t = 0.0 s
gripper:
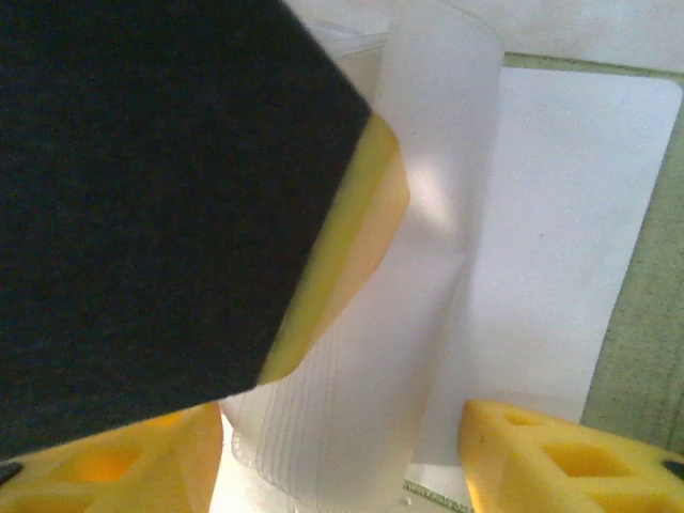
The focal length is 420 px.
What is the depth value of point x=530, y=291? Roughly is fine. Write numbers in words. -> ninety-five millimetres
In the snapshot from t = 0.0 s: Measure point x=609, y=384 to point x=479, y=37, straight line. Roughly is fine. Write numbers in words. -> eighty-eight millimetres
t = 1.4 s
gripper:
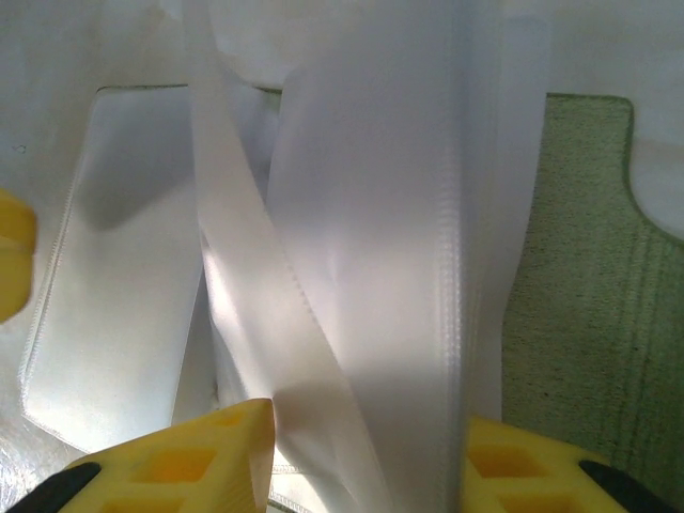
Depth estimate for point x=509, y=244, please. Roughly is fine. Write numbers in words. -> ninety-five millimetres
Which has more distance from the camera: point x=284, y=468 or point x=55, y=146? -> point x=55, y=146
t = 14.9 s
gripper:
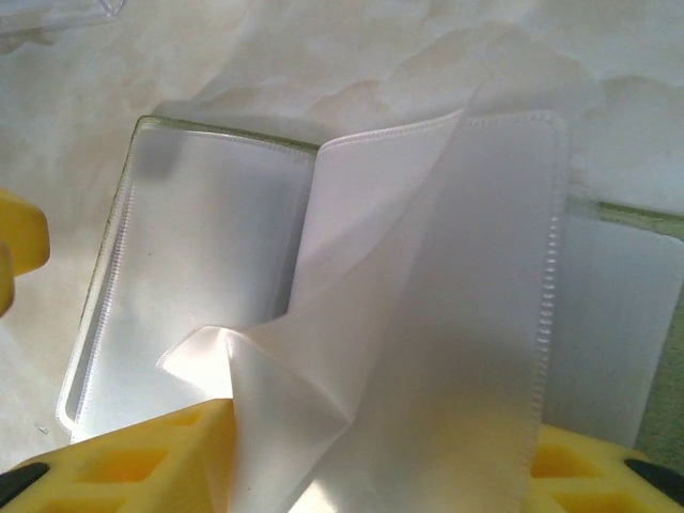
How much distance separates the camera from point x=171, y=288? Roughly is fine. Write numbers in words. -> one hundred twenty-four millimetres
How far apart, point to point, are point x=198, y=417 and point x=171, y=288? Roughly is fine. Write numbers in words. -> fifty-four millimetres
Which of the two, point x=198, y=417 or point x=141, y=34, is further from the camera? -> point x=141, y=34
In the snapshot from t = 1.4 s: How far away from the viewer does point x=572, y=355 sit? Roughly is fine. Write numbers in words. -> eighty-nine millimetres
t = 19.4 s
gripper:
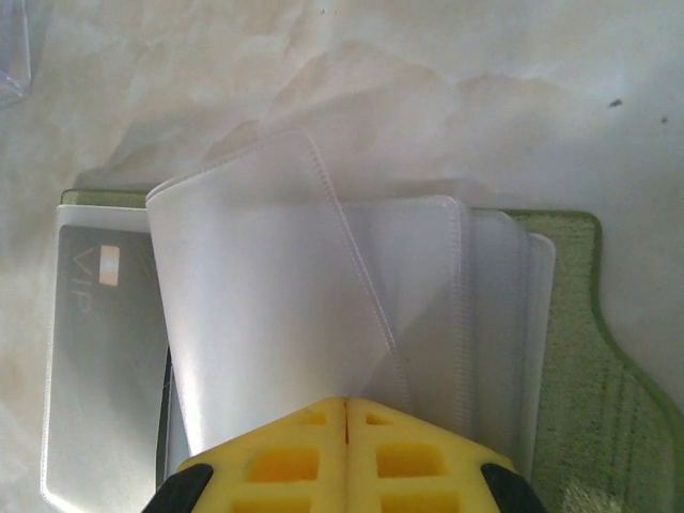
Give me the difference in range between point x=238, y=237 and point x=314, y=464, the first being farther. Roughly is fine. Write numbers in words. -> thirty-one millimetres
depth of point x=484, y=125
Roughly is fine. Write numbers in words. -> eighty-six millimetres
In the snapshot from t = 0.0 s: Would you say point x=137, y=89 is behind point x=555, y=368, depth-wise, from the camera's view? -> no
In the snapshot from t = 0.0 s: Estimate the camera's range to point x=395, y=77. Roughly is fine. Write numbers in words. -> one hundred thirteen millimetres
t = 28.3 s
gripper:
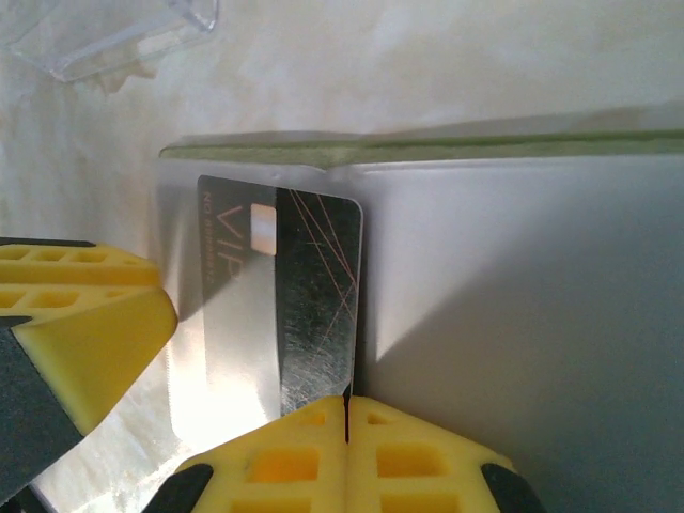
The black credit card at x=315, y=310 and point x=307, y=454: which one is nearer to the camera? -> point x=307, y=454
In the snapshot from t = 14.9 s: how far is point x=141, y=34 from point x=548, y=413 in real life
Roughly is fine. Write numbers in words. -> one hundred sixty-six millimetres
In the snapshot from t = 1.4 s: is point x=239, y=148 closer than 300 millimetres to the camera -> yes
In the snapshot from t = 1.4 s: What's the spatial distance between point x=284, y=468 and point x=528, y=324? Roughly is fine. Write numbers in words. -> sixty-seven millimetres
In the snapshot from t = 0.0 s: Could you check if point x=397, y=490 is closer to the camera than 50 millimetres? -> no
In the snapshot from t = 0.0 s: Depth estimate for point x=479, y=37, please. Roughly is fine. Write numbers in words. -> one hundred seven millimetres
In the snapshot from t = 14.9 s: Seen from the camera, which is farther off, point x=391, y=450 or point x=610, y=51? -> point x=610, y=51
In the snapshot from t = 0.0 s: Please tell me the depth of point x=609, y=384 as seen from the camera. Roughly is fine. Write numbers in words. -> eighty-eight millimetres
